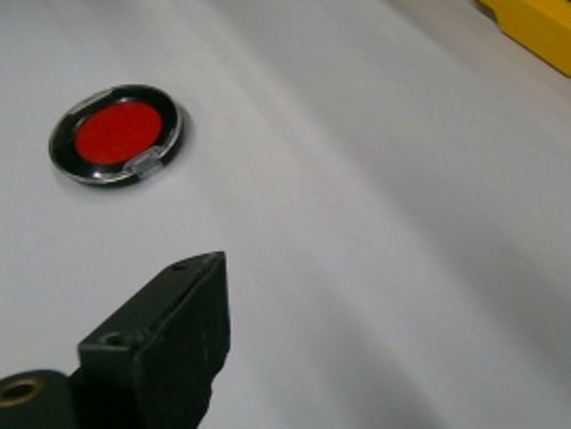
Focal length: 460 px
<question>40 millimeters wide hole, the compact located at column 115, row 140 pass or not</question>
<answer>No.</answer>
